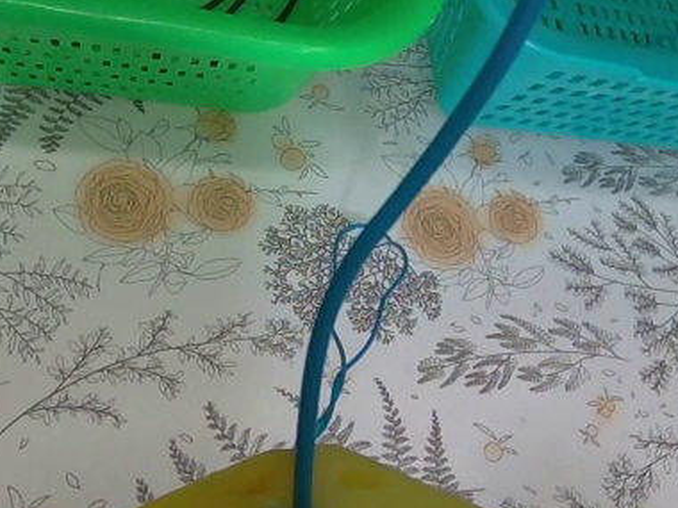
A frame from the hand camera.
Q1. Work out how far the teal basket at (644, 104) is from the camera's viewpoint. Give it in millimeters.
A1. It's about 317 millimeters away.

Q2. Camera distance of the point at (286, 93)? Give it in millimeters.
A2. It's 297 millimeters away.

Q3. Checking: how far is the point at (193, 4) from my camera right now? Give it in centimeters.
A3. Its depth is about 33.2 centimeters.

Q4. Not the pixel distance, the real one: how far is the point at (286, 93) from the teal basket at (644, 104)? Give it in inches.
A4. Looks like 6.3 inches.

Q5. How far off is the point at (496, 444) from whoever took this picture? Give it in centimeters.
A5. I'd estimate 30.4 centimeters.

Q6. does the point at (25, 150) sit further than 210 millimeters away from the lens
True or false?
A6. True

